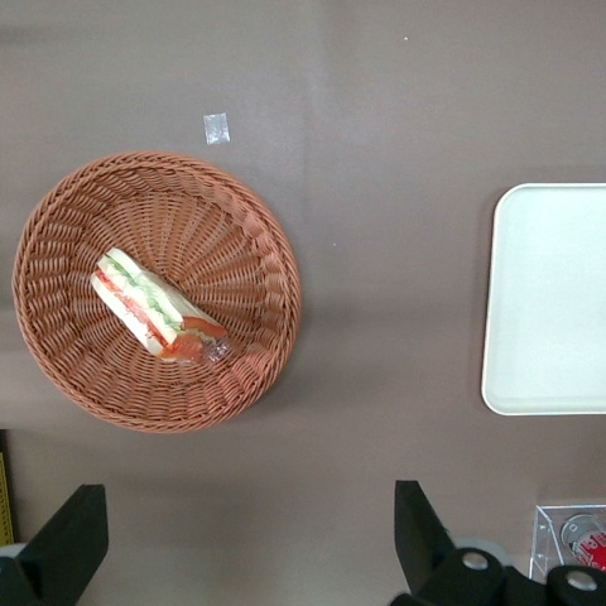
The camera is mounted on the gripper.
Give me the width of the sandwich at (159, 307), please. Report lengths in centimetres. approx. 5.8 centimetres
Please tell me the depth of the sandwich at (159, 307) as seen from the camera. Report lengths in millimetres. approx. 454 millimetres
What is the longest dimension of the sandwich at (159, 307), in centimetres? approx. 15.9 centimetres
